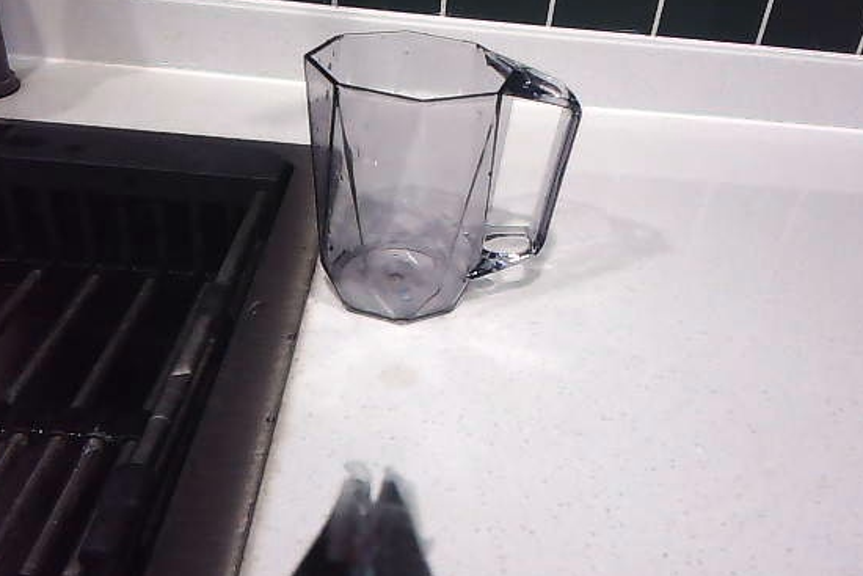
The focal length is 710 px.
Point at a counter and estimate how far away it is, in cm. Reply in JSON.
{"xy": [636, 391], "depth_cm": 27.3}
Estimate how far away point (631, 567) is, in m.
0.208
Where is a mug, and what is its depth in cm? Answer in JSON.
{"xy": [418, 173], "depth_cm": 26.6}
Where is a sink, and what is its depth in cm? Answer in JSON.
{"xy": [69, 361], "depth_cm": 35.4}
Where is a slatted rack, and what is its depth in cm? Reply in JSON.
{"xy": [40, 391], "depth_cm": 33.3}
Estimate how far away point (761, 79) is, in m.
0.527
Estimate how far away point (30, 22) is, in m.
0.497
